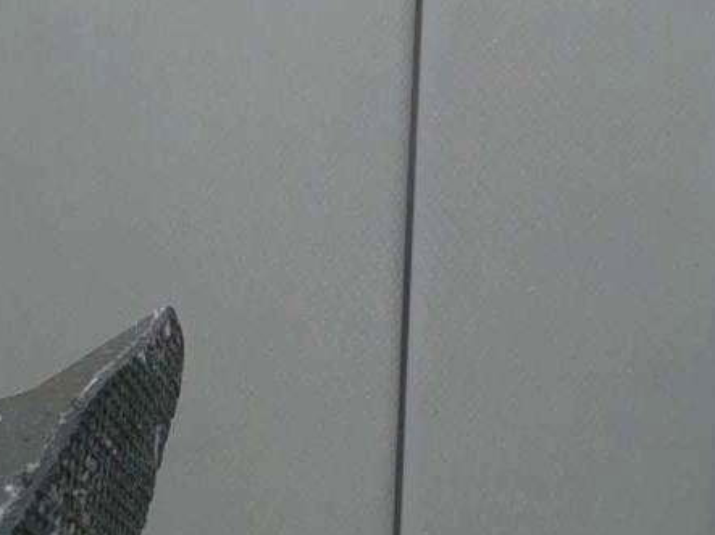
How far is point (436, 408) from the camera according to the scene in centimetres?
69.4

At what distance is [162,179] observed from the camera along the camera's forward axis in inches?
27.28

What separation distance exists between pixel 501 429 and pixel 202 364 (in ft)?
0.87

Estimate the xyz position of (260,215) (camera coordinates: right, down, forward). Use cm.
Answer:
(-8.1, -3.4, 68.9)

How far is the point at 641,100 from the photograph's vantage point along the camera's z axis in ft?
2.15

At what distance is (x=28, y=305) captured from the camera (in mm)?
711

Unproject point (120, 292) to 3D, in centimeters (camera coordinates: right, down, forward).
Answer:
(-20.2, 1.7, 70.1)

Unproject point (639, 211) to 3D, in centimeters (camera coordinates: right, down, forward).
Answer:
(24.7, -3.7, 66.5)

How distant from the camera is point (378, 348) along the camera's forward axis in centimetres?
69.3

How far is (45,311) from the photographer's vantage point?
0.71m

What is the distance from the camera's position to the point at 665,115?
2.149 feet

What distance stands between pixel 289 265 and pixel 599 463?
0.31m

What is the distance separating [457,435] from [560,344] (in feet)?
0.36

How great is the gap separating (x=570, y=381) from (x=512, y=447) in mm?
69

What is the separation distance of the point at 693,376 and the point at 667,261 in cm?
8.1

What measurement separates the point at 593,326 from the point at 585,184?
0.10m

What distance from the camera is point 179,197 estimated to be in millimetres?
692

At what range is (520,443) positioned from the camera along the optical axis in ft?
2.27
